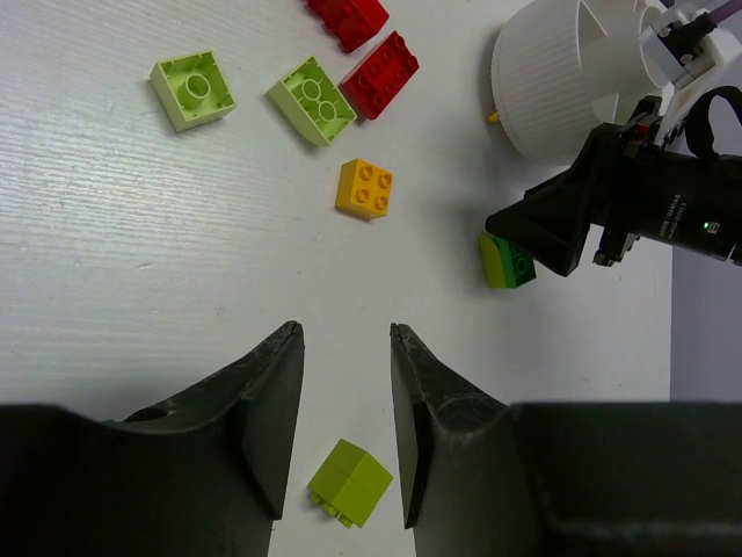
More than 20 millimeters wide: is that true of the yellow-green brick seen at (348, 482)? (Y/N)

Y

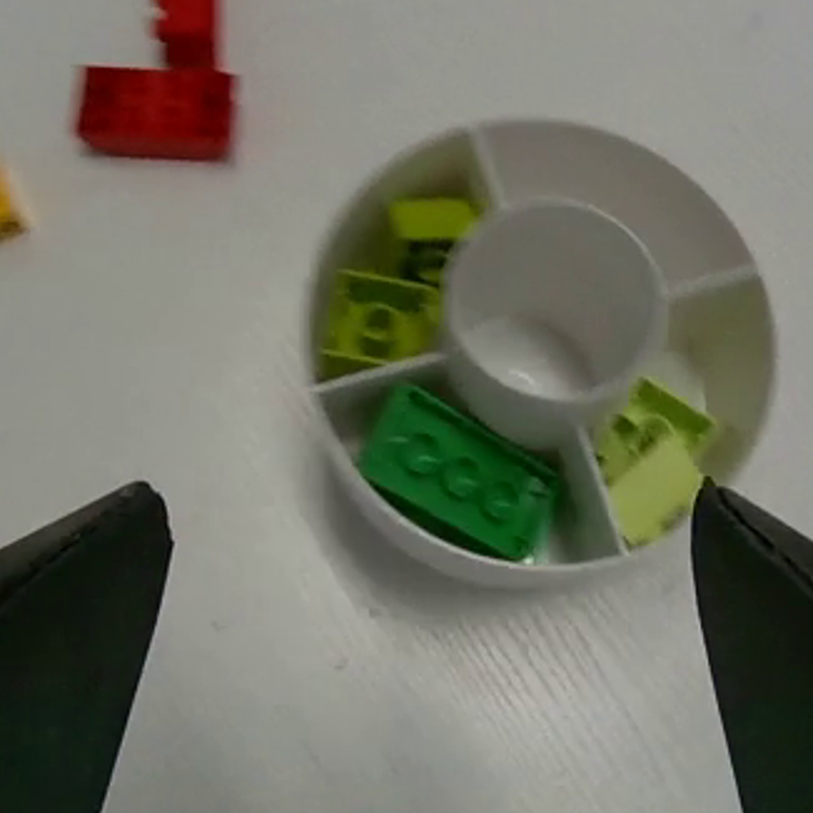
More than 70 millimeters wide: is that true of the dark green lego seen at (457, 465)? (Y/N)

N

